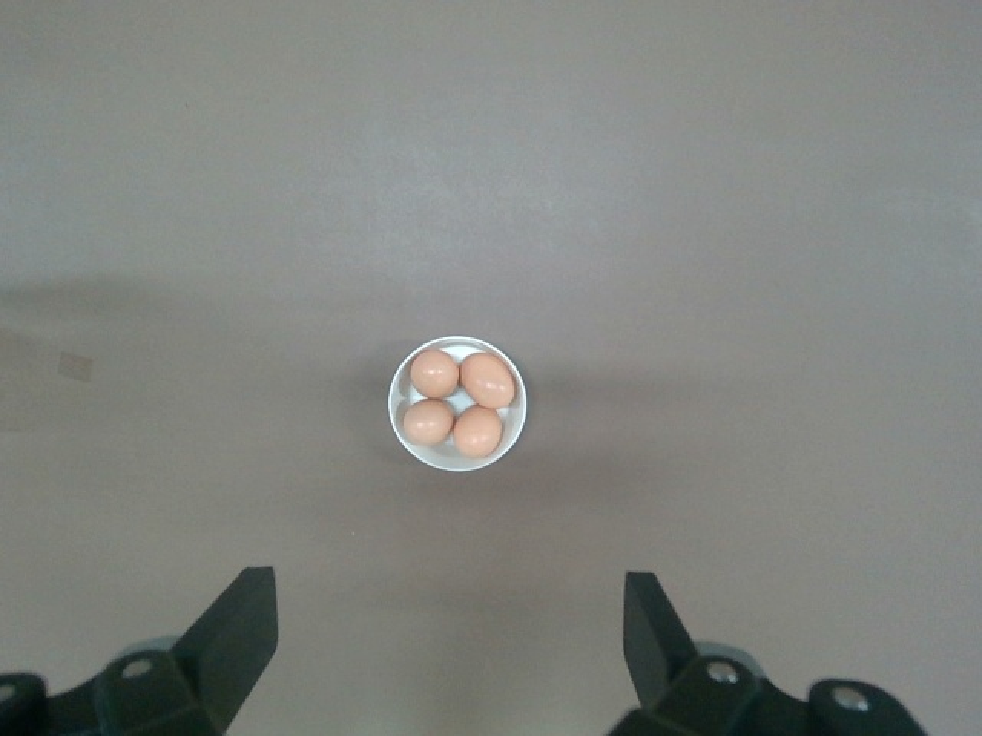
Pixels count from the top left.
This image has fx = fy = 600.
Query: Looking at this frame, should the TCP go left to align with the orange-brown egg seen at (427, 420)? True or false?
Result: true
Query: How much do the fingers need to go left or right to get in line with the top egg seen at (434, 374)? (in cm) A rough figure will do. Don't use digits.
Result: left four centimetres
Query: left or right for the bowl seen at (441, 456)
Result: left
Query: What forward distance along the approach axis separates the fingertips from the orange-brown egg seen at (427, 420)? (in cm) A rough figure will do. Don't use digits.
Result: thirty-five centimetres
